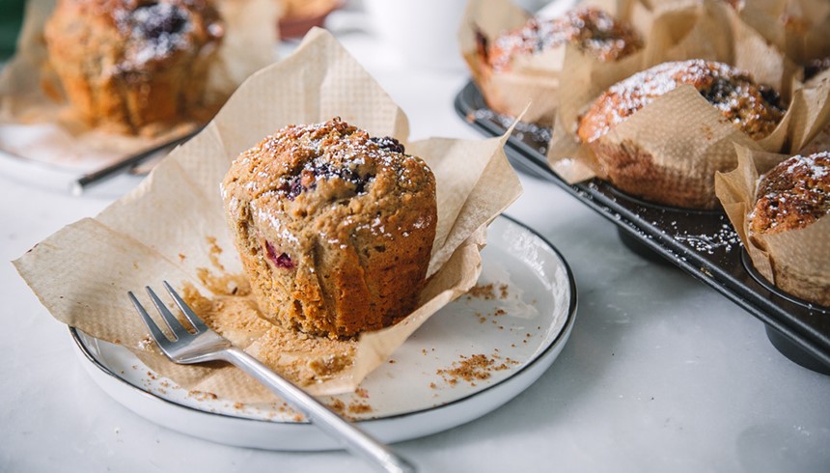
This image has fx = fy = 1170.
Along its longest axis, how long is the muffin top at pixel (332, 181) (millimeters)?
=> 70 mm
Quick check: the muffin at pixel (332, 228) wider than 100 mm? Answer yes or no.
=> No
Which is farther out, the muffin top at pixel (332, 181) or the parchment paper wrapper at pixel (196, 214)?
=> The parchment paper wrapper
